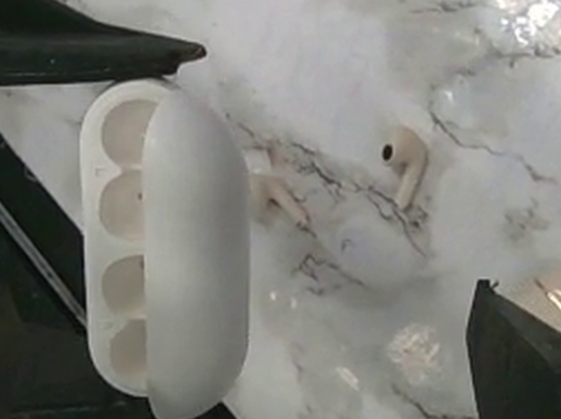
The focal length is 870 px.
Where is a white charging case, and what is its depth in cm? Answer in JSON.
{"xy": [160, 158], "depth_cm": 16.5}
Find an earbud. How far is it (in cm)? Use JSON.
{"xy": [406, 154], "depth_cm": 33.2}
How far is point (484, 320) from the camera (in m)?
0.142
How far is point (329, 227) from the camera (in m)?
0.355
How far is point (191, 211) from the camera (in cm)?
16.6
